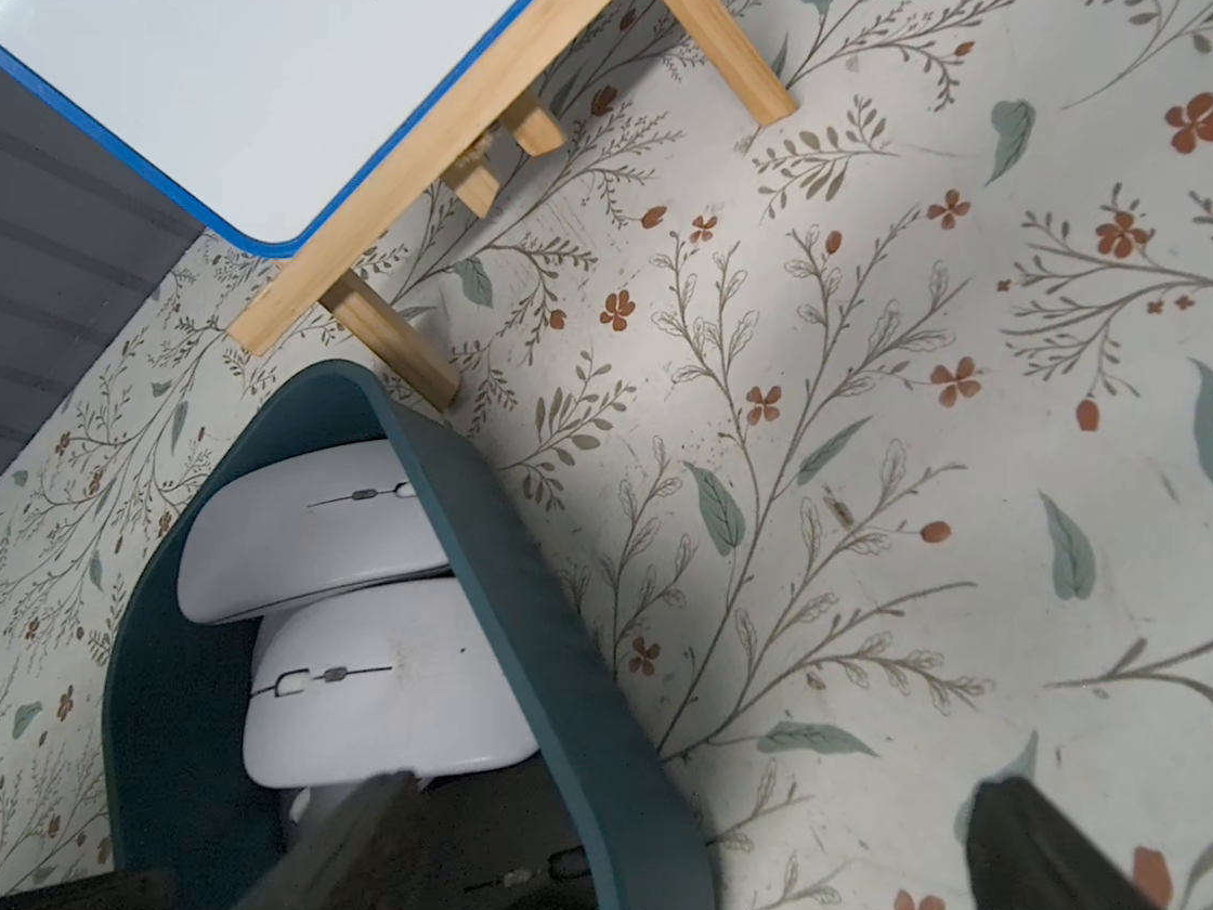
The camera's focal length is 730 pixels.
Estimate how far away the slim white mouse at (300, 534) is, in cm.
28.4
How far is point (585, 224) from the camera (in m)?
0.319
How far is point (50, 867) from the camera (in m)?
0.381
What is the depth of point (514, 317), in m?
0.325
